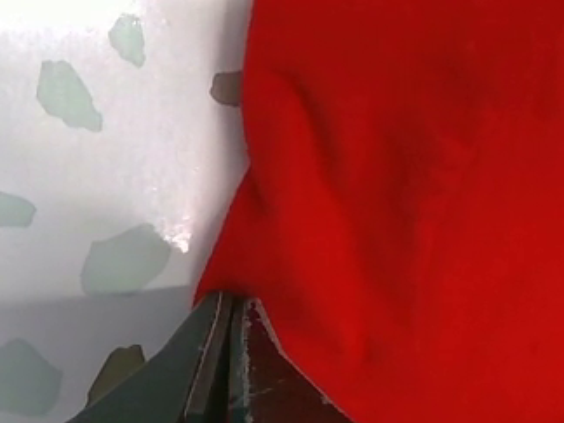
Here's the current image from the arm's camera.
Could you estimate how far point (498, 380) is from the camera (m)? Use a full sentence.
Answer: Point (498, 380) sits 0.198 m from the camera.
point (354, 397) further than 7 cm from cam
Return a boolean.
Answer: true
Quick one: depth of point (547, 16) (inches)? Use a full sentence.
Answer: Point (547, 16) is at a depth of 7.0 in.
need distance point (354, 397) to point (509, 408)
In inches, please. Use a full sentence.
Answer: The 3D distance between point (354, 397) and point (509, 408) comes to 2.3 in.
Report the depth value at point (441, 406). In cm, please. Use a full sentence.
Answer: Point (441, 406) appears at a camera distance of 18.9 cm.
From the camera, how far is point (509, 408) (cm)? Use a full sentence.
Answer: Measured from the camera, point (509, 408) is 20.3 cm away.
